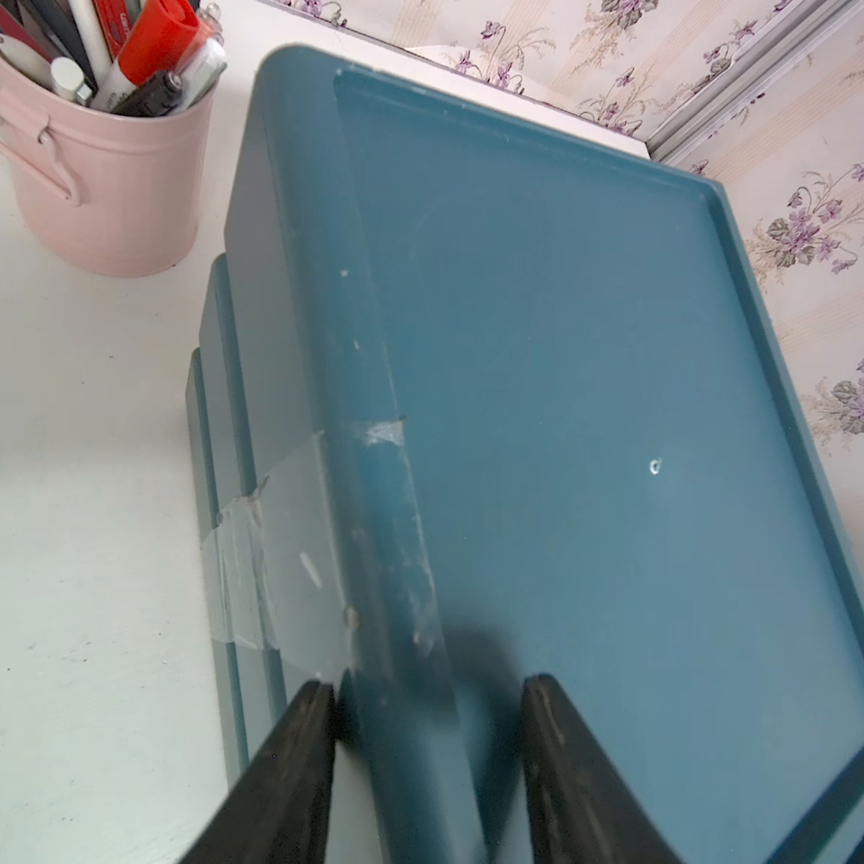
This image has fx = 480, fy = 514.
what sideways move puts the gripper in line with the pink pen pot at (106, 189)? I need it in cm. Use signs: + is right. -15.1
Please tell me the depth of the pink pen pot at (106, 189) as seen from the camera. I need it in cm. 22.4
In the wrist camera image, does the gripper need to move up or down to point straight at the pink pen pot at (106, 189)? up
